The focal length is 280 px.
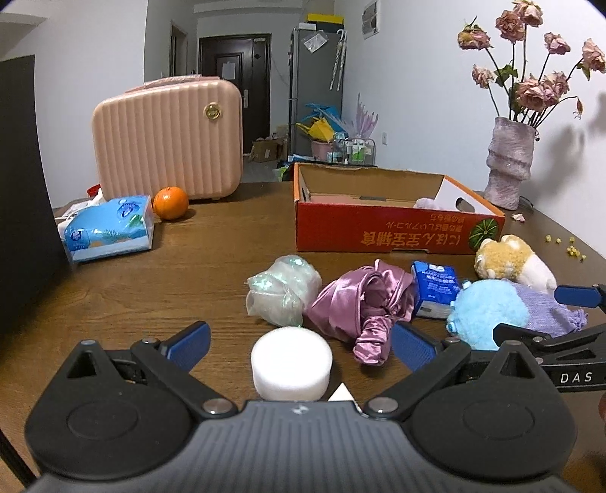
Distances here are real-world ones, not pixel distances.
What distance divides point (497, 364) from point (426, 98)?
1.61 meters

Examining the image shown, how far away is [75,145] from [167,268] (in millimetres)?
2999

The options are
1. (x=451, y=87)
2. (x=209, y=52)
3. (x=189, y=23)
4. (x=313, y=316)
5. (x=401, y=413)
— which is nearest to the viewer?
(x=401, y=413)

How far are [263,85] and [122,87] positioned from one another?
268.4 centimetres

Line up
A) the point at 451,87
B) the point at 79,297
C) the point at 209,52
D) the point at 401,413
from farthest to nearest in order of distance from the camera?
the point at 209,52
the point at 451,87
the point at 79,297
the point at 401,413

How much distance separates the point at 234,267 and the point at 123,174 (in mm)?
337

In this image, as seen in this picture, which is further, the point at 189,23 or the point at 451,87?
the point at 189,23

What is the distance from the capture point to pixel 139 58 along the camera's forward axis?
6.002 feet

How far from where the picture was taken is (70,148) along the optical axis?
2.07 meters

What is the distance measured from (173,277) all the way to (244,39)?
485.4cm

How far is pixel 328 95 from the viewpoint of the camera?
273.5 centimetres

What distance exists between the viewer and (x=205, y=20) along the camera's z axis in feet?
10.60

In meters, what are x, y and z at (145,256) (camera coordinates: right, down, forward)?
(-0.221, 0.004, 0.359)

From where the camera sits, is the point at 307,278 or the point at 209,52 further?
the point at 209,52

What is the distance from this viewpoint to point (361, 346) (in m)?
0.20

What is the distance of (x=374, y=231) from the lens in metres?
0.36

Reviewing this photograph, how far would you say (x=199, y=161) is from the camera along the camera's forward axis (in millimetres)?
483

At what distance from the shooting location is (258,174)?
11.526ft

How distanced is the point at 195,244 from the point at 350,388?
29.7 centimetres

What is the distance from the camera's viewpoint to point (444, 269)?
305mm

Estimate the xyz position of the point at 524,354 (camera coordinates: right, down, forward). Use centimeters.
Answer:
(8.0, 3.6, 7.3)

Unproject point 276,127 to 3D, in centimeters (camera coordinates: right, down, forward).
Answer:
(-43.1, -215.0, 449.2)
